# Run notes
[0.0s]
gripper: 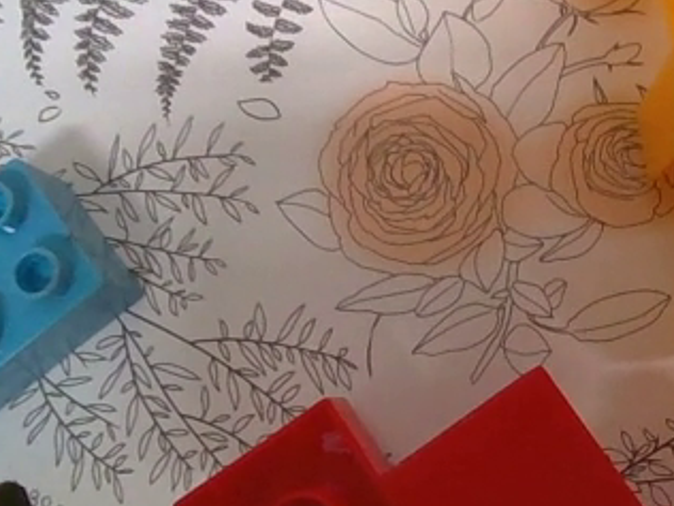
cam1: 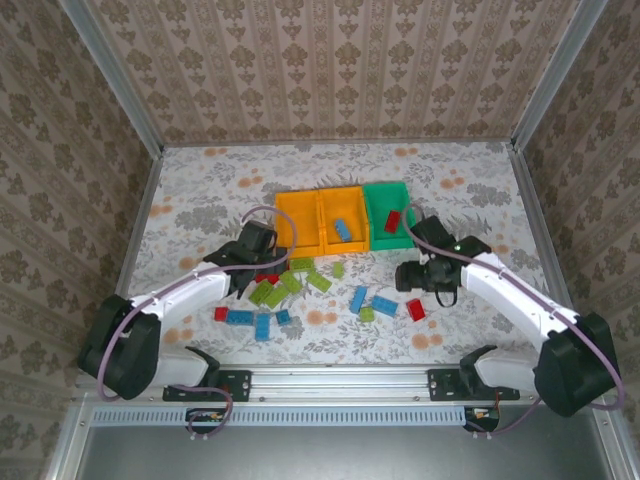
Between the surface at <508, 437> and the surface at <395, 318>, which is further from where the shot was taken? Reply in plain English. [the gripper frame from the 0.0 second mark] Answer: The surface at <395, 318> is further away.
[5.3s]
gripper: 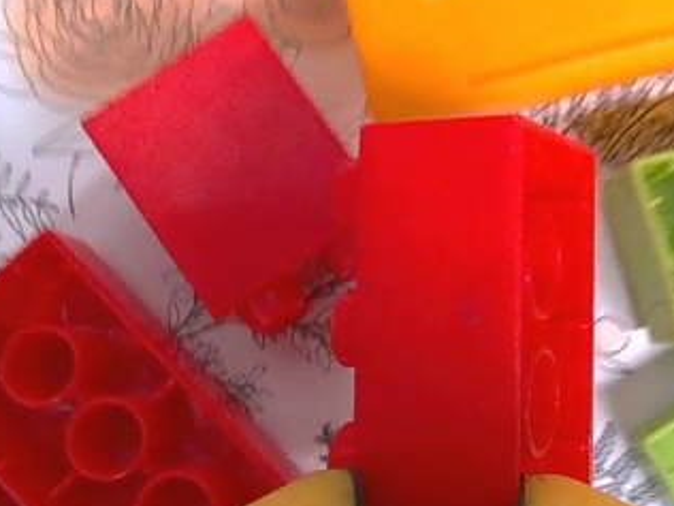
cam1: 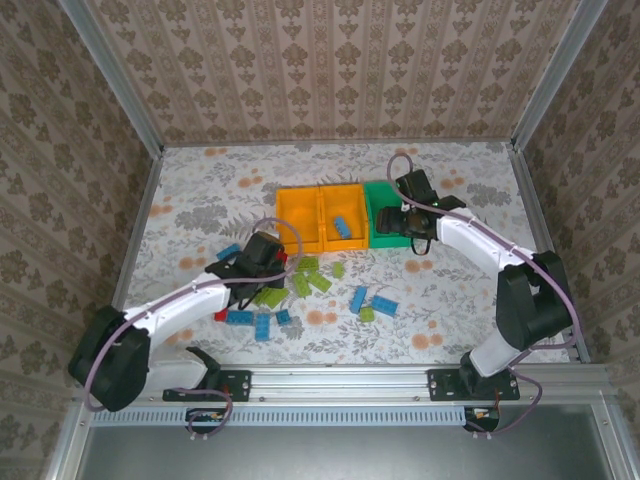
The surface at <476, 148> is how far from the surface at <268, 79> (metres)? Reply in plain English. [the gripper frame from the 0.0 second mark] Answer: That's roughly 0.047 m.
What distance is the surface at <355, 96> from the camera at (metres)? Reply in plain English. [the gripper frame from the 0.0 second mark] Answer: 0.174 m or so.
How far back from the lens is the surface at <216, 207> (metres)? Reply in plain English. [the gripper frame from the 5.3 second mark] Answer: Depth: 0.130 m.
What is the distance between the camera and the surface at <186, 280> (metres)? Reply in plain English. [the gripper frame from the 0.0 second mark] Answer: Around 0.173 m.
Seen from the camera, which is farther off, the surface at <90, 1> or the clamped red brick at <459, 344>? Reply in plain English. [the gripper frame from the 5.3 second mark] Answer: The surface at <90, 1>, it's more distant.
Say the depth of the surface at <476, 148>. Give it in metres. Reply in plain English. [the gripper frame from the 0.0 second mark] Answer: About 0.167 m.
